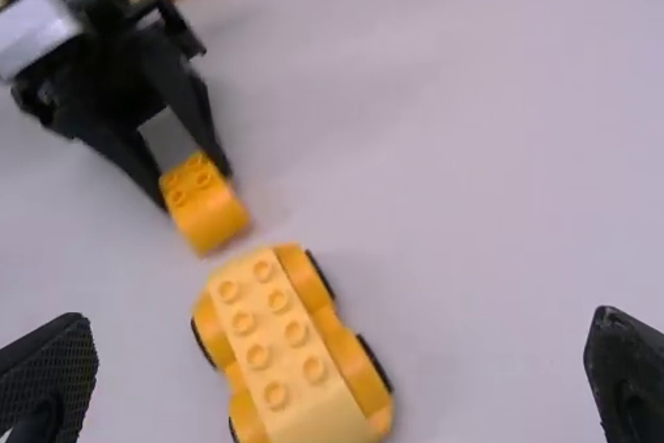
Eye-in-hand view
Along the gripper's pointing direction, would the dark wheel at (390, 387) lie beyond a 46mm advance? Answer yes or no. Yes.
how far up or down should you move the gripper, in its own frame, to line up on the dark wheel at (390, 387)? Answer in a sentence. The gripper's vertical error to the dark wheel at (390, 387), expressed in its own frame, is 104mm down.
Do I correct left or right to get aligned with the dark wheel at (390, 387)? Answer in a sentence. For alignment with the dark wheel at (390, 387), the direction of travel is right.
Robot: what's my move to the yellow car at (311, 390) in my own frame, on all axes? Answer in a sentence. The TCP reaches the yellow car at (311, 390) after a tool-frame translation of 9mm to the left, 84mm down and 57mm forward.
